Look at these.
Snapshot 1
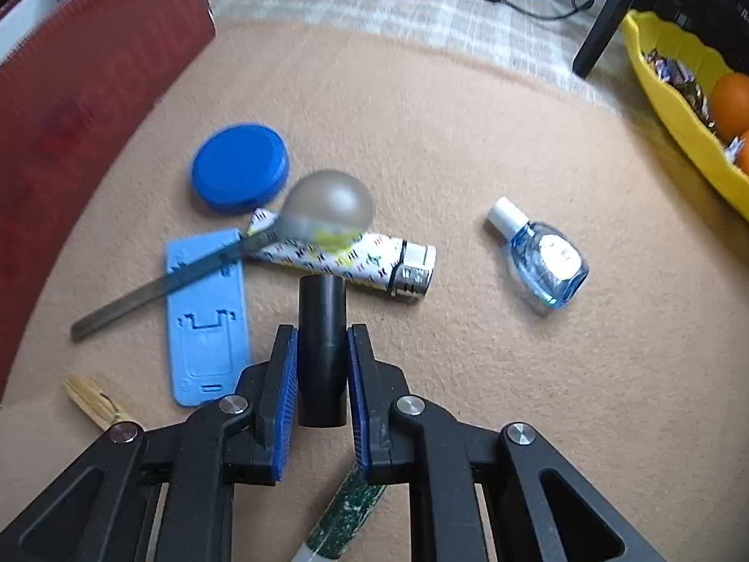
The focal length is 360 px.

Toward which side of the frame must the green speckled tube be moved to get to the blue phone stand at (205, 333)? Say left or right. Left.
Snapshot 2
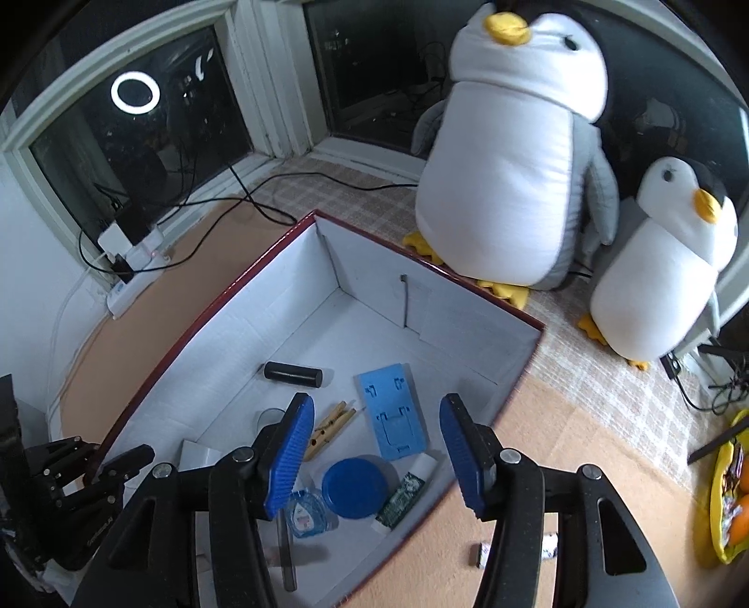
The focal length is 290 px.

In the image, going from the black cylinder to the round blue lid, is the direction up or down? Down.
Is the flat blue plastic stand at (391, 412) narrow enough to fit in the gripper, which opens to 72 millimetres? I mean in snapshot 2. Yes.
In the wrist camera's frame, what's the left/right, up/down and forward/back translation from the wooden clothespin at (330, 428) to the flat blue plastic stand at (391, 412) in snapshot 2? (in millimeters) 49 millimetres right, 13 millimetres up and 6 millimetres forward.
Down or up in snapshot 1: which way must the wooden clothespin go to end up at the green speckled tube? Down.
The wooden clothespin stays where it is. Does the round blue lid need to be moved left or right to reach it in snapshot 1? Left.
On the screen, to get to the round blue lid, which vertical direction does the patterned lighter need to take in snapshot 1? Up.
